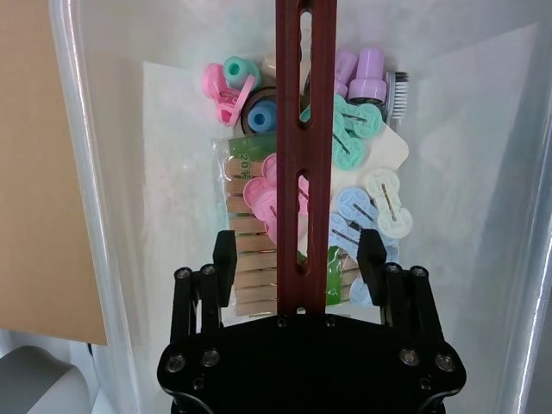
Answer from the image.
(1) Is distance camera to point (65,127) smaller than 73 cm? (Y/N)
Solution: Y
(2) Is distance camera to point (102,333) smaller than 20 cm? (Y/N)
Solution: N
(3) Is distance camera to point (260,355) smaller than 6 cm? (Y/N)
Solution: N
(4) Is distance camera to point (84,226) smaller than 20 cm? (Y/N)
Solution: N
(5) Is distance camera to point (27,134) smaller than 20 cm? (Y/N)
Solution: N
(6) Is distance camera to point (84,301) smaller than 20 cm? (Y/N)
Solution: N
